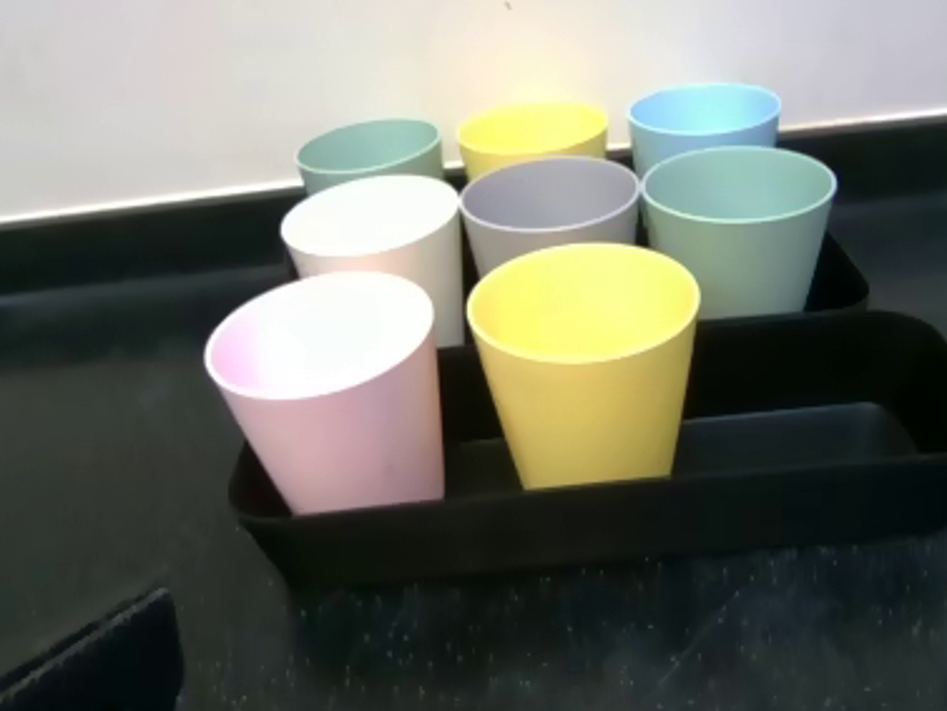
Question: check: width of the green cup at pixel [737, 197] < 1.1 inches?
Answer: no

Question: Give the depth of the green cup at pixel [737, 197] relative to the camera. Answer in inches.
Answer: 14.5 inches

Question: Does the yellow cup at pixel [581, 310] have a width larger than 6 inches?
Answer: no

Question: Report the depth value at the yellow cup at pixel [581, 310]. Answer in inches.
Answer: 11.7 inches

